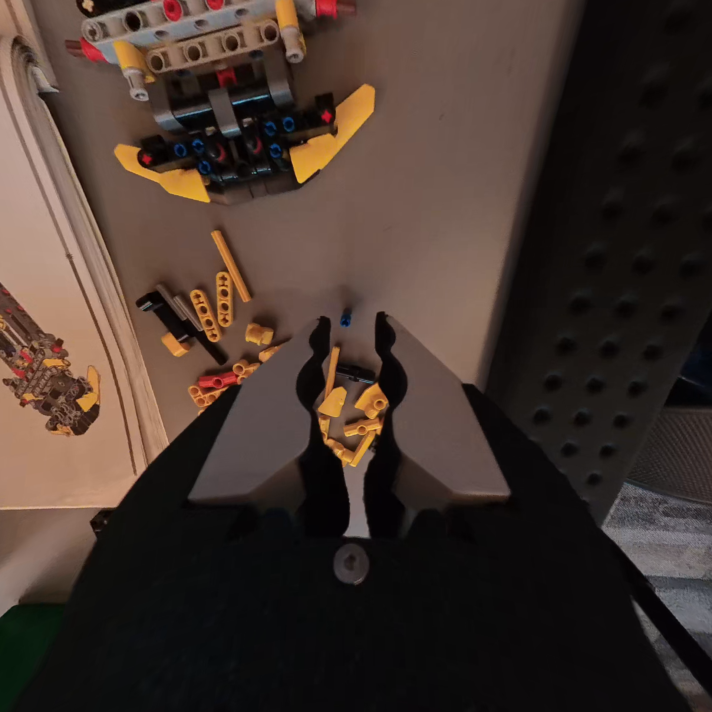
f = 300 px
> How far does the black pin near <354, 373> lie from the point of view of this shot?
0.182m
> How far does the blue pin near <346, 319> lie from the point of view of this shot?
0.169m
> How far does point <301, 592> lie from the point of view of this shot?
0.046m
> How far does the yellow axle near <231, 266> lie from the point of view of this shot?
0.163m
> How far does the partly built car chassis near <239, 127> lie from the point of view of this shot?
0.122m
